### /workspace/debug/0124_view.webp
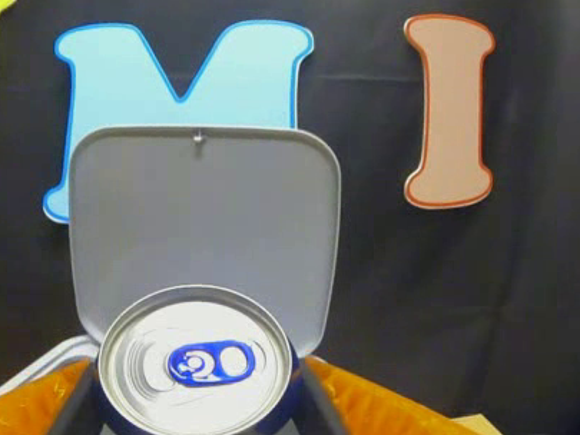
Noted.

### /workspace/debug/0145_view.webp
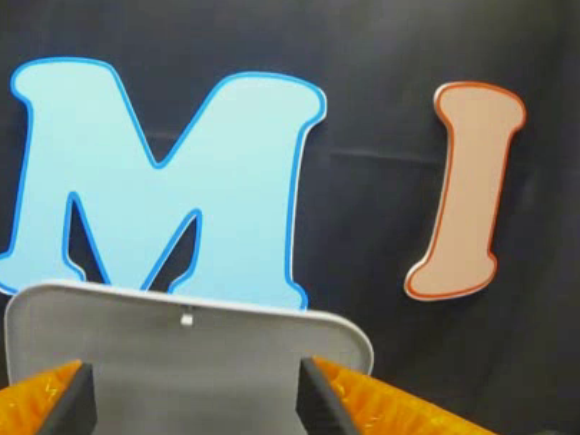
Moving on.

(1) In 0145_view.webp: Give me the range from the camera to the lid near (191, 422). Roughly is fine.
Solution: 22 centimetres.
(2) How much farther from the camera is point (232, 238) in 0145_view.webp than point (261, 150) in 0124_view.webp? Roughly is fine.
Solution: 16 centimetres.
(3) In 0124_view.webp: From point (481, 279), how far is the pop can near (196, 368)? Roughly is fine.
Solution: 62 centimetres.
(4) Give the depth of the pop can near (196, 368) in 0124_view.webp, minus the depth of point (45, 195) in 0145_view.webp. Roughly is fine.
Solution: -28 centimetres.
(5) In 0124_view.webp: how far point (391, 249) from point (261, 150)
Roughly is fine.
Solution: 38 centimetres.
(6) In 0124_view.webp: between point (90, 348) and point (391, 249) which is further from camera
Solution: Point (391, 249).
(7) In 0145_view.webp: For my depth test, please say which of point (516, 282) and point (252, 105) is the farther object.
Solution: Point (516, 282).
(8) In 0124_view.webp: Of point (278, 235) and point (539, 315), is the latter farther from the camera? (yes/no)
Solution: Yes.
